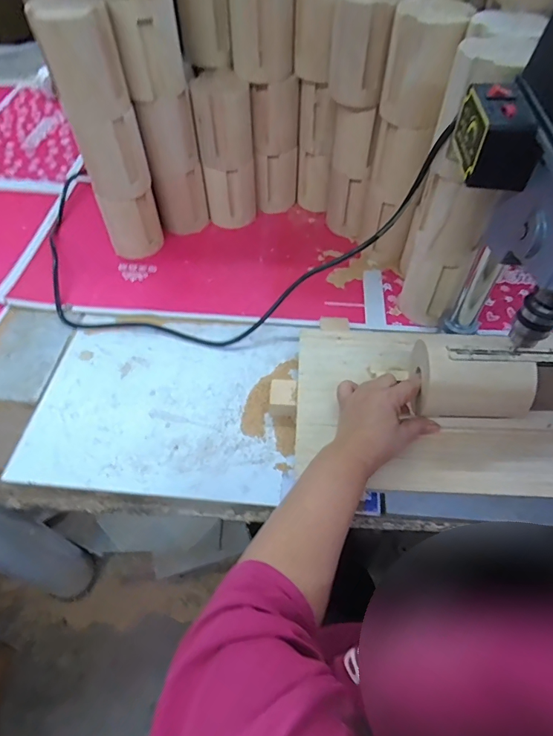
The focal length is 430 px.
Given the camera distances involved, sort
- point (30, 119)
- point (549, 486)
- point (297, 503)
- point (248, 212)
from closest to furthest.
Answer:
1. point (297, 503)
2. point (549, 486)
3. point (248, 212)
4. point (30, 119)

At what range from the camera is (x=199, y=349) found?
0.570 meters

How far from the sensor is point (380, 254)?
26.68 inches

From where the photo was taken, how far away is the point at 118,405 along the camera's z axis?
0.518 meters

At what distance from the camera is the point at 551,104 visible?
30.4 centimetres

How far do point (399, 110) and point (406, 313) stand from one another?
243mm

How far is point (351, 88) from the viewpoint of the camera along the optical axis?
552 mm

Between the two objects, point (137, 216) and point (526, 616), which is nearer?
point (526, 616)

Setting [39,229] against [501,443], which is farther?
[39,229]

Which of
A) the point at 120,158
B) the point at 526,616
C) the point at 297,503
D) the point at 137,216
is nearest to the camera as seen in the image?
the point at 297,503

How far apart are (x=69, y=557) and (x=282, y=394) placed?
2.408ft

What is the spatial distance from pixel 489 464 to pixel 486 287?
23.5 cm

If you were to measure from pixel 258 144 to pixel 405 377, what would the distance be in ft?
1.383

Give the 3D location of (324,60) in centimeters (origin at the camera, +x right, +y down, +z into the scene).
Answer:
(6.0, -38.4, 56.6)

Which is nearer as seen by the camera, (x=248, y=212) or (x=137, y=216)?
(x=137, y=216)

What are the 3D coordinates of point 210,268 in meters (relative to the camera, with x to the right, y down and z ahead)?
(-0.098, -0.147, 0.659)

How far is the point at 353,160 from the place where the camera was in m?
0.624

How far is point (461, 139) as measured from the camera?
0.365 metres

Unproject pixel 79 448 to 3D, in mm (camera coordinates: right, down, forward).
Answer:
(-219, 91, 478)

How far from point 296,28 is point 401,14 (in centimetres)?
15.5

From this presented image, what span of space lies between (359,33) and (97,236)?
468 mm

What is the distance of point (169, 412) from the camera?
1.672 feet

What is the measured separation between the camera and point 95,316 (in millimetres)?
607
